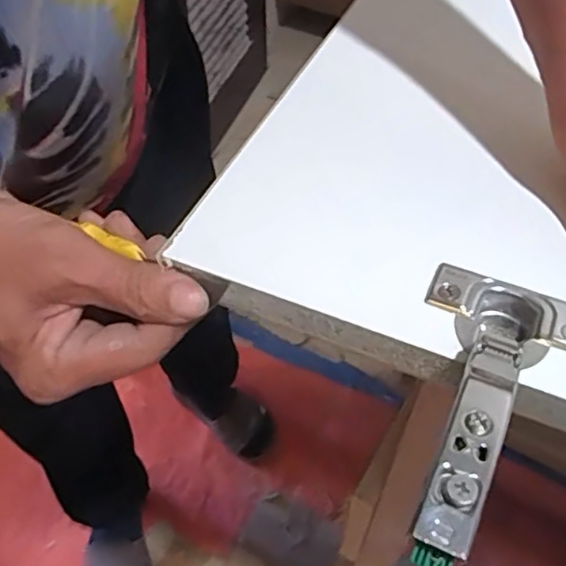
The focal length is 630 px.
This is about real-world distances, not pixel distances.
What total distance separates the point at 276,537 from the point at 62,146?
2.855ft

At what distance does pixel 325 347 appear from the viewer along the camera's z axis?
1291 mm

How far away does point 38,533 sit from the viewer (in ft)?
3.69

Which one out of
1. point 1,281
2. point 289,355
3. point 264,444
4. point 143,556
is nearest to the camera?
point 1,281

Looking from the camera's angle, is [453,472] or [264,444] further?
[264,444]

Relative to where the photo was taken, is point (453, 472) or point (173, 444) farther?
point (173, 444)

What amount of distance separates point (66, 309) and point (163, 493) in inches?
35.60

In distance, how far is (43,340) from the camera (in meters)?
0.25

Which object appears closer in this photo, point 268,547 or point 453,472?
point 453,472

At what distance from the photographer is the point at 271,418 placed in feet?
3.78

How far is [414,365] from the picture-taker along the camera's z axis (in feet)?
0.78

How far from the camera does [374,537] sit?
547 mm

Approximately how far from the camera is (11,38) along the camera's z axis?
306 millimetres

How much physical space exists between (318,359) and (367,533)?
0.73m

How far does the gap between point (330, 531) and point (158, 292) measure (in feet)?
2.93

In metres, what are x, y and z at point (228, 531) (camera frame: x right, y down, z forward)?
(-0.093, 0.421, 1.043)

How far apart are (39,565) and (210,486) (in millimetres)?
336

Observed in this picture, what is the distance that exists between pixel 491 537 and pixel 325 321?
95.9 cm

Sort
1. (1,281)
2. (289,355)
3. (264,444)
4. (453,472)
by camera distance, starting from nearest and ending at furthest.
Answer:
1. (453,472)
2. (1,281)
3. (264,444)
4. (289,355)

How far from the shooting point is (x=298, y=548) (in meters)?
1.02

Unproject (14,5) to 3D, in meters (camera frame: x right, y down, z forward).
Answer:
(-0.123, -0.127, 0.293)

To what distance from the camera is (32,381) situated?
247 mm

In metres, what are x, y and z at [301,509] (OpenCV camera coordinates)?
(0.033, 0.391, 1.062)
